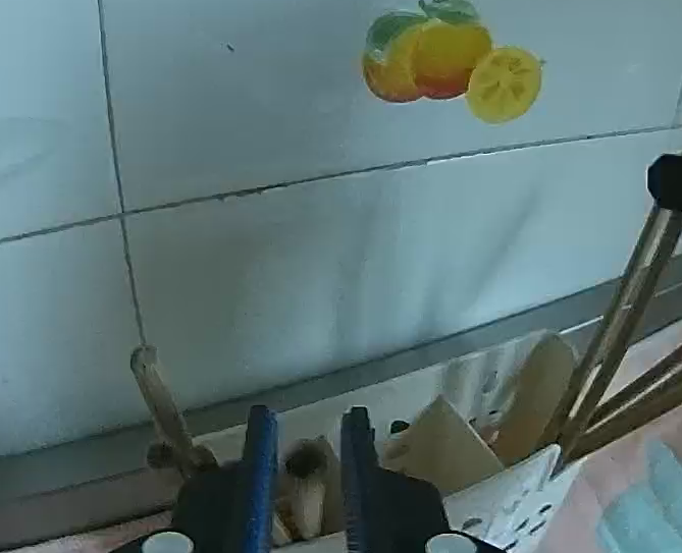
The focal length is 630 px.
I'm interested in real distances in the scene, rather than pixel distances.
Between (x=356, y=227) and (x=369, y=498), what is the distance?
0.198m

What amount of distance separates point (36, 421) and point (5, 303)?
0.064 m

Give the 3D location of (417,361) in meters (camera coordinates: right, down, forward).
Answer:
(0.041, 0.045, 0.331)

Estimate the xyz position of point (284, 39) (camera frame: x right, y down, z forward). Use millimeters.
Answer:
(-20, -87, 218)

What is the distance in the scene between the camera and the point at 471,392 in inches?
11.98

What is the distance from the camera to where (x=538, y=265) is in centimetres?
35.4

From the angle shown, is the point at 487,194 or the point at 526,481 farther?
the point at 487,194

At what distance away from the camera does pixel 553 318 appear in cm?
36.8

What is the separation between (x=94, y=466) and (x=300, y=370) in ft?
0.363

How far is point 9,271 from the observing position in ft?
0.700

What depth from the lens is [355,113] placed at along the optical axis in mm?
248

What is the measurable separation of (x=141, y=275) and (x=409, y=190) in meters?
0.124

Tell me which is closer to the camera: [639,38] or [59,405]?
[59,405]

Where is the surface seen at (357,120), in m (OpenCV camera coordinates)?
(0.007, -0.063, 0.251)

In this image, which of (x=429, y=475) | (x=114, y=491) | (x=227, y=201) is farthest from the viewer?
(x=429, y=475)

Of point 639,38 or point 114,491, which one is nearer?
point 114,491

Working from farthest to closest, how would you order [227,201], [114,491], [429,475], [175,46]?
1. [429,475]
2. [114,491]
3. [227,201]
4. [175,46]

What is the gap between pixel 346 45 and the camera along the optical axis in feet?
0.756

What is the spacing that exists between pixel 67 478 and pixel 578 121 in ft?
1.011

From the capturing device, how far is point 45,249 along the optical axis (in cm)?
21.6

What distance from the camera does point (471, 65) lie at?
0.261 metres

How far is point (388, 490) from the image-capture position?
0.301 ft

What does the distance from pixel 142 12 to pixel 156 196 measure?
0.228 ft
